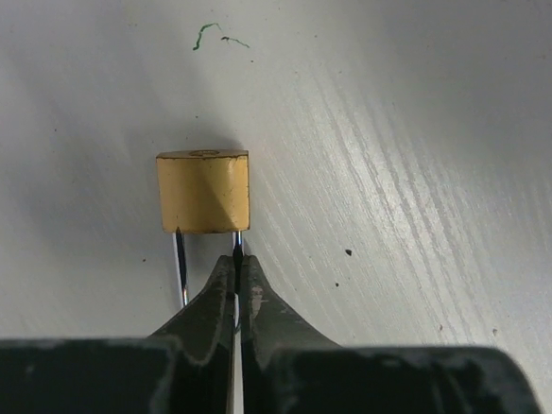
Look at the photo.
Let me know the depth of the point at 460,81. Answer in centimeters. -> 13.8
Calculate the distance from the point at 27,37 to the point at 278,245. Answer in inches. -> 4.3
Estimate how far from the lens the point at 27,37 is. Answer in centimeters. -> 12.8
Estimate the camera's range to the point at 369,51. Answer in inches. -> 5.3
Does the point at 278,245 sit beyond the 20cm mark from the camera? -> No
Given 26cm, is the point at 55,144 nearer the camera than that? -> Yes
